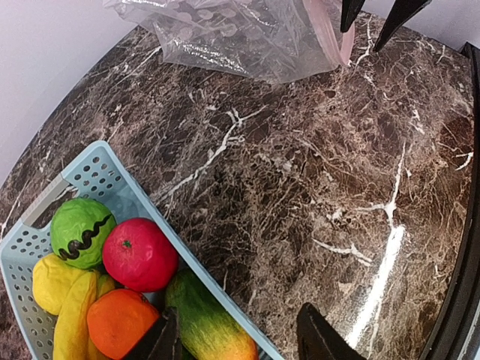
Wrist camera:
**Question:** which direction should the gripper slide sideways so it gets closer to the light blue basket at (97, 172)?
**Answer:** Left.

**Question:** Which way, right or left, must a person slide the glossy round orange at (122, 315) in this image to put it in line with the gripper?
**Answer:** Right.

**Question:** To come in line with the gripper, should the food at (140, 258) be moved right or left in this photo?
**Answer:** Right.

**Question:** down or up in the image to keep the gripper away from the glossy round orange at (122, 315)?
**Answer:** Up.

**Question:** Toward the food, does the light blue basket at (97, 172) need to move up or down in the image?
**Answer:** Down.

